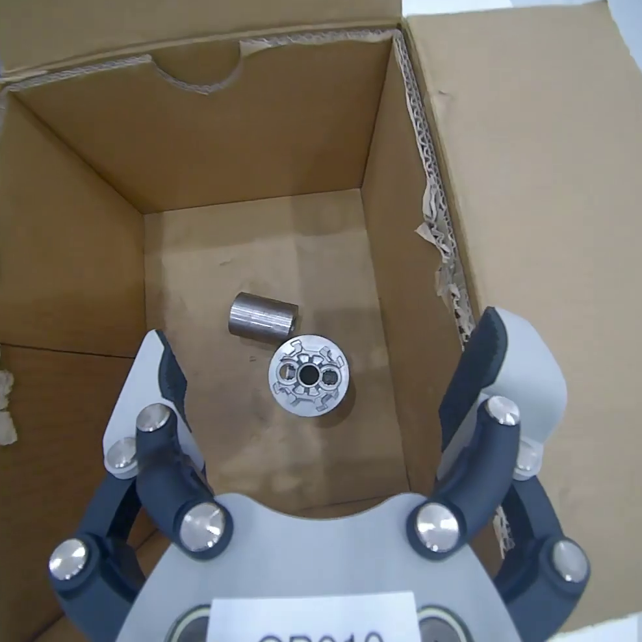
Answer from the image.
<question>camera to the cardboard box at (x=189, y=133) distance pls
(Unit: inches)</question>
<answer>Around 8.3 in.</answer>
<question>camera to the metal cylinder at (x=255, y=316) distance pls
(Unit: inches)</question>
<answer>Around 9.8 in.</answer>
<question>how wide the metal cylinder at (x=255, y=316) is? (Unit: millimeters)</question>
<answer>35 mm wide.</answer>
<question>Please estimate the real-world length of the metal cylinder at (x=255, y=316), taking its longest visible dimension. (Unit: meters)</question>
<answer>Estimated 0.053 m.</answer>
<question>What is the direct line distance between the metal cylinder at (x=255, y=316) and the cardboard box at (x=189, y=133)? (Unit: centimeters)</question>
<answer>They're about 14.1 cm apart.</answer>
